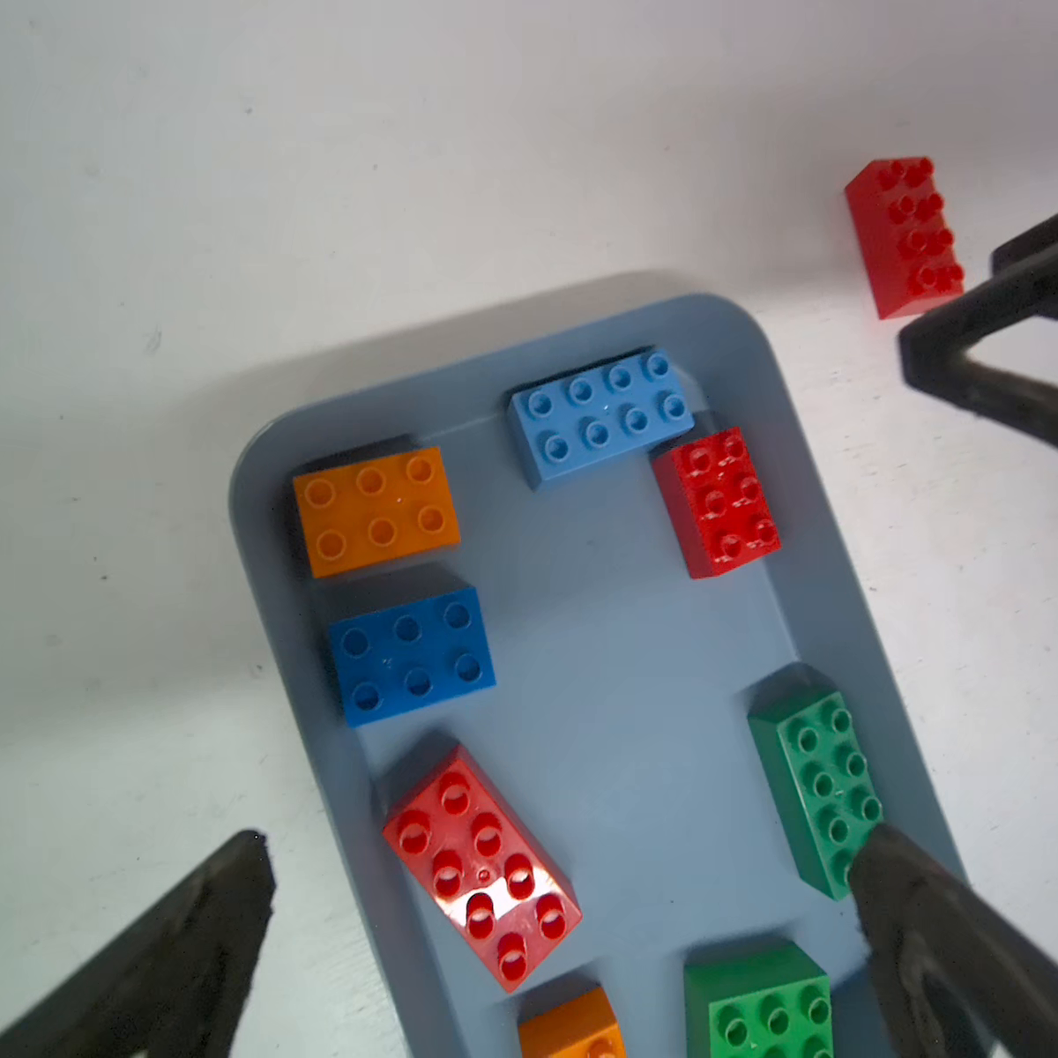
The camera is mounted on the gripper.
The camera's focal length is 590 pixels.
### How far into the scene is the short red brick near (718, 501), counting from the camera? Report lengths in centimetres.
It's roughly 23 cm from the lens.

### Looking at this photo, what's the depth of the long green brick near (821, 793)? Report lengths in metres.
The depth is 0.22 m.

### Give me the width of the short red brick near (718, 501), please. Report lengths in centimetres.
Maybe 4 cm.

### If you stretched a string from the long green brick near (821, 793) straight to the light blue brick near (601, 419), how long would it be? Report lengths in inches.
6 in or so.

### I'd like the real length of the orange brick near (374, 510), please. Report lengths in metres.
0.05 m or so.

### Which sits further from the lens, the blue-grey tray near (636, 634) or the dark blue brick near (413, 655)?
The more distant is the blue-grey tray.

